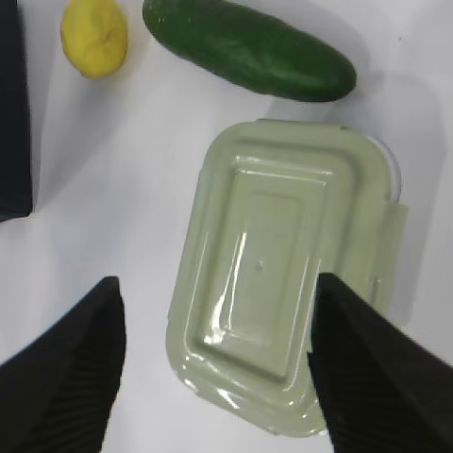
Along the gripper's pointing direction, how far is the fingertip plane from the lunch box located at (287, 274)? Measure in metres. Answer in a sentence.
The remaining forward travel before the fingers are even with the lunch box is 0.084 m.
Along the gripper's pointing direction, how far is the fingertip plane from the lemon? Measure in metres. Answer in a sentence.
The remaining forward travel before the fingers are even with the lemon is 0.274 m.
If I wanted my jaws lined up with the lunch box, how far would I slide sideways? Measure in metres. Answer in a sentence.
To be in line with the lunch box, the fingertips should slide 0.036 m right.
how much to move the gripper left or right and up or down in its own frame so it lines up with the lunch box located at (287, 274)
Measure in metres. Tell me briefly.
It's 0.036 m right and 0.044 m down.
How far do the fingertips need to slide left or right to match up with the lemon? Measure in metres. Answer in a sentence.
The side offset from the fingertips to the lemon works out to 0.085 m left.
